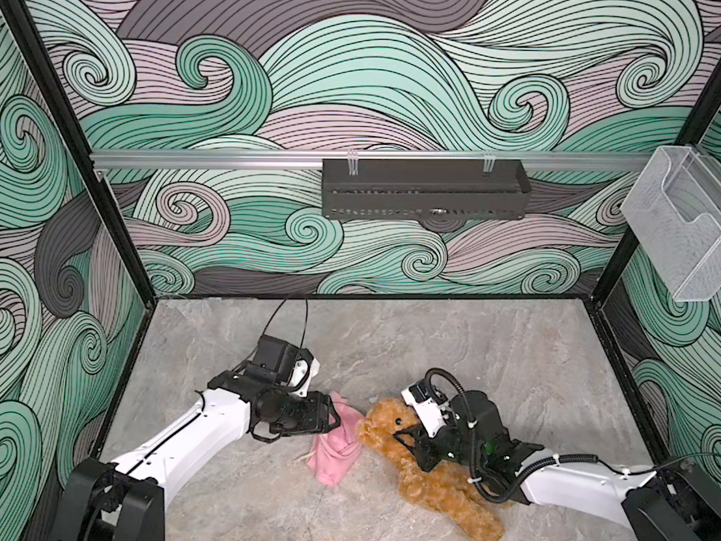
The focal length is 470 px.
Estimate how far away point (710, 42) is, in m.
0.817
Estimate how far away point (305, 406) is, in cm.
77.7
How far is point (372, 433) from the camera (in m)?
0.856
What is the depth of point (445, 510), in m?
0.813
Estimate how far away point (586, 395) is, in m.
1.043
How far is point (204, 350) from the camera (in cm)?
112.3
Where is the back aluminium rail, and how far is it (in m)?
(482, 160), 0.952 m
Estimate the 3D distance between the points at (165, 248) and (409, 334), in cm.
63.8
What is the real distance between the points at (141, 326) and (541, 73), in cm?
107.1
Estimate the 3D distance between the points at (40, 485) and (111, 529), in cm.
50.6
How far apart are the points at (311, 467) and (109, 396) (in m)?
0.517
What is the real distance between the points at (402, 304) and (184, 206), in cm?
57.4
